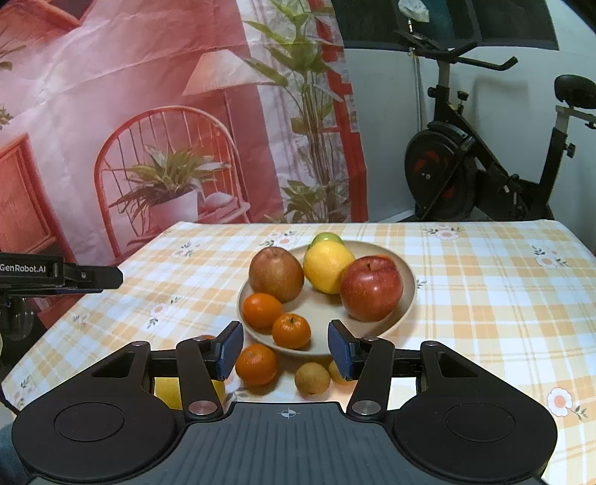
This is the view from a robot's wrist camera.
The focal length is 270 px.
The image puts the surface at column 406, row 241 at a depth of 39.0 cm.
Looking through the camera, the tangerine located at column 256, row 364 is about 22.1 cm away.
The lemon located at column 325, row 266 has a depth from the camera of 28.9 cm.
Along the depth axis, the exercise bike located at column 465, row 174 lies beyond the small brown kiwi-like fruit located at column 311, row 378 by 78.6 cm.
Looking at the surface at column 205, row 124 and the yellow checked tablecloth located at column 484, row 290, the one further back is the surface at column 205, row 124.
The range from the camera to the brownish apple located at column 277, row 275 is 29.4 cm.
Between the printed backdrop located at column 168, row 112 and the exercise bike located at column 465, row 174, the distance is 115.9 cm.
